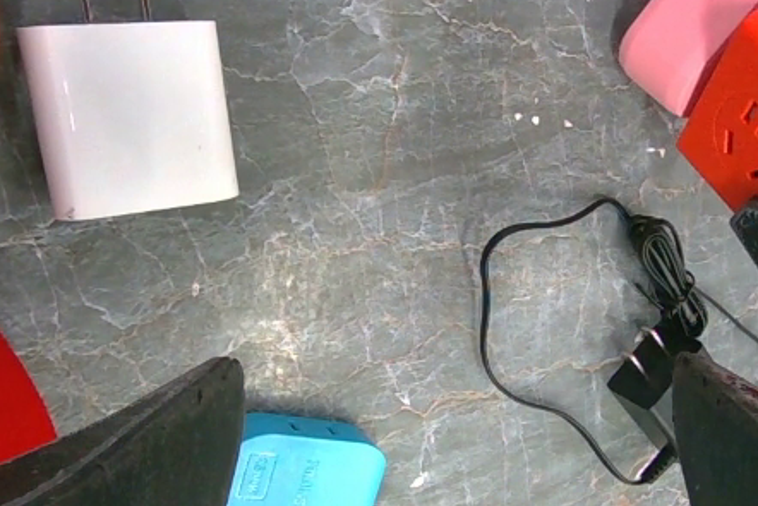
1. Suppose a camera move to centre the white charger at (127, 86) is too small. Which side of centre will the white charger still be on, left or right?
Left.
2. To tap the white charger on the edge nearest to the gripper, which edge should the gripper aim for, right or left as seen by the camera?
Right.
